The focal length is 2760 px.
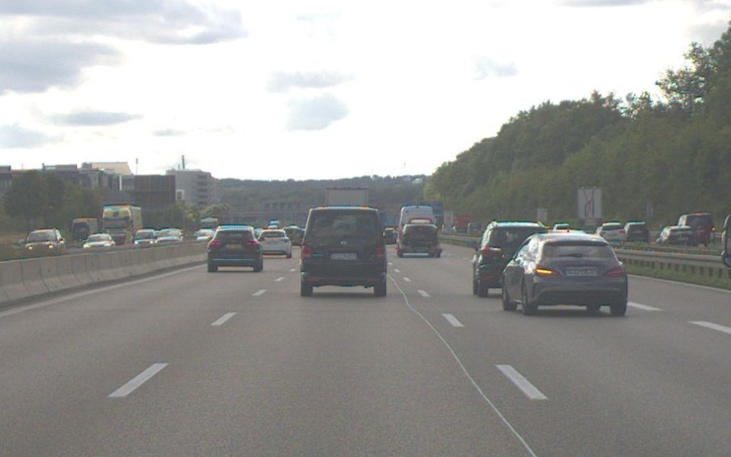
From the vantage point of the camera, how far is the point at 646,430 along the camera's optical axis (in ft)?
66.9

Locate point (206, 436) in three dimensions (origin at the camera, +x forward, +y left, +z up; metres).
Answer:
(19.54, 1.13, -1.46)

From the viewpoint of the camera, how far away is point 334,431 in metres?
19.9

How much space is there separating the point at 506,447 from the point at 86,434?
3.08 meters

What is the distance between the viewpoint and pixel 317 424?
2090 cm

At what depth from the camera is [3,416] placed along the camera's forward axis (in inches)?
850

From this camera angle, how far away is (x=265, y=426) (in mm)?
20496

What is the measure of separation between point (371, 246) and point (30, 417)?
36.3m

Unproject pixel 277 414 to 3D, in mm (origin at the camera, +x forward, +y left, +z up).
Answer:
(21938, 700, -1475)

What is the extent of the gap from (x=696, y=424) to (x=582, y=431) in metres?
1.37

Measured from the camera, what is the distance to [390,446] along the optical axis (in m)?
18.8

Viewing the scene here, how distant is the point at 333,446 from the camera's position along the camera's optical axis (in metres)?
18.8

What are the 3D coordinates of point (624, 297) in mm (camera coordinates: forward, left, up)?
(45952, -4315, -1146)

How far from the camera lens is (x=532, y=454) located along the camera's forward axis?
18277 mm

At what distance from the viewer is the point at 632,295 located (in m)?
46.0
